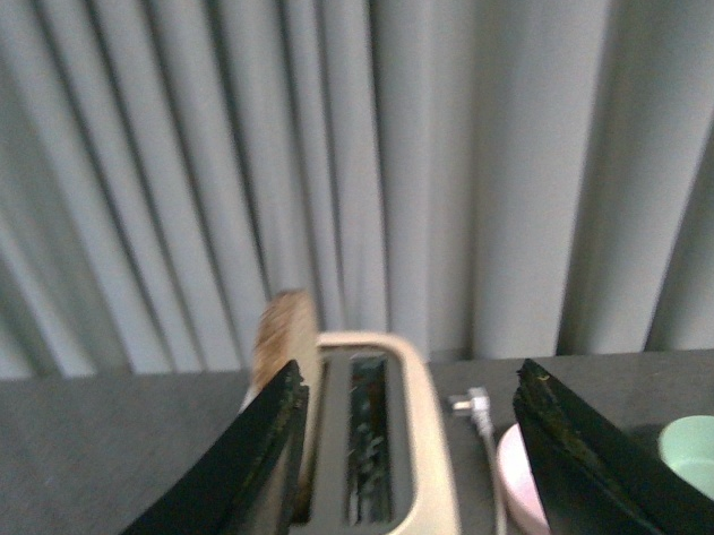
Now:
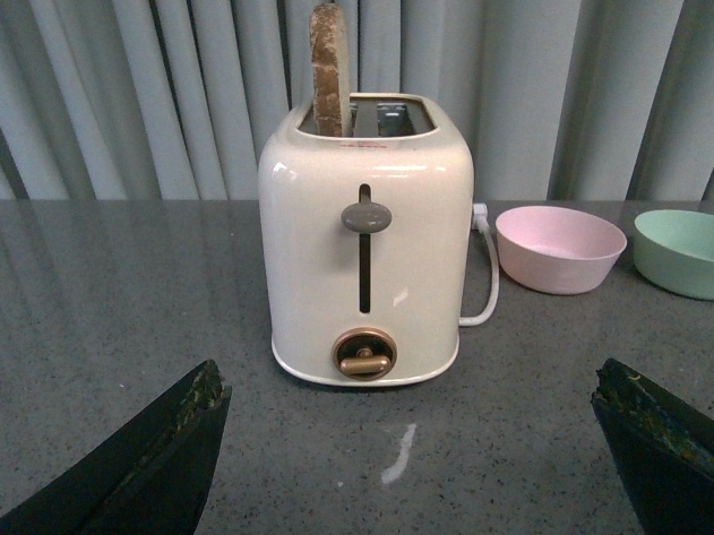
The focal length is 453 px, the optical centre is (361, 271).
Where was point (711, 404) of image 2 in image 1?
out of view
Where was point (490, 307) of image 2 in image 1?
out of view
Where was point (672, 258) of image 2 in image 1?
hidden
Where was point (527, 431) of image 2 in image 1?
out of view
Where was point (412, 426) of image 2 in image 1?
out of view
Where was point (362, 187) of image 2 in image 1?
out of view
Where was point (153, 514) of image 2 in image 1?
on the gripper
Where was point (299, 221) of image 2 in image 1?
out of view
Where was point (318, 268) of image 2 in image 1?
out of view
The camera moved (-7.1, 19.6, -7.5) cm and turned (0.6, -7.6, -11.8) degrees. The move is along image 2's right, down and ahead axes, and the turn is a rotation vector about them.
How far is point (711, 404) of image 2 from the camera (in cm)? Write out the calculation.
Match in image 1: out of view, so can't triangulate
Depth ≈ 30.0 cm
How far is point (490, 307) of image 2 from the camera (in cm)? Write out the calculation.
Match in image 1: out of view, so can't triangulate
Depth ≈ 38.9 cm
